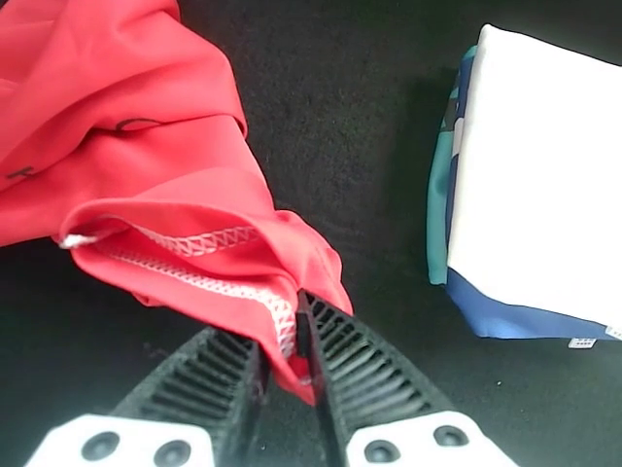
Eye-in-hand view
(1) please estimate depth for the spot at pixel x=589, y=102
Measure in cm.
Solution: 23.8 cm
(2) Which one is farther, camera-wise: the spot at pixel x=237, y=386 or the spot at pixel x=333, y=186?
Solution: the spot at pixel x=333, y=186
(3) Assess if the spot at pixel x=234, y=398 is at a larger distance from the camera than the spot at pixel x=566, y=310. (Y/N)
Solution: N
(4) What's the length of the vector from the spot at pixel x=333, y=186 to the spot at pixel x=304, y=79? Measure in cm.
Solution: 6.7 cm
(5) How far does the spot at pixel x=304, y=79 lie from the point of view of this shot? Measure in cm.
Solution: 26.6 cm
